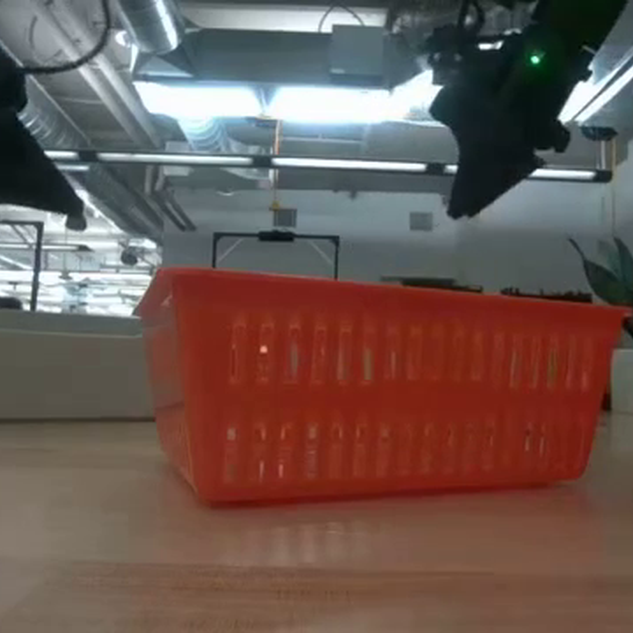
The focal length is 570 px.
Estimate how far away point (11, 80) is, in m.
0.44
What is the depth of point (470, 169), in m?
0.46
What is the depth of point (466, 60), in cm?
44.1
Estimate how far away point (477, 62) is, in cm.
43.9
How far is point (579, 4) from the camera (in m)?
0.40
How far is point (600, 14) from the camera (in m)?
0.40
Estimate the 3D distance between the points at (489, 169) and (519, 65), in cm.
7.7
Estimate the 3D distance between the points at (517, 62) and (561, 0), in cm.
4.7
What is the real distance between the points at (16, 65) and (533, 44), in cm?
38.7
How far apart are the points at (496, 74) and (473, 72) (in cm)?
1.9
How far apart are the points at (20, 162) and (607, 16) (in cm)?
42.8
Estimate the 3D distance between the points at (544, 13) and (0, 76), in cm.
40.3
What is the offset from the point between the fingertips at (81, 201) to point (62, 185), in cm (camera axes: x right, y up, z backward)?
-0.9, 0.9, 1.3
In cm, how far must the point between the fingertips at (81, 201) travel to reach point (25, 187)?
4.0
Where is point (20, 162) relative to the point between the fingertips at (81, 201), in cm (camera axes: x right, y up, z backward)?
-3.3, 2.3, 2.6
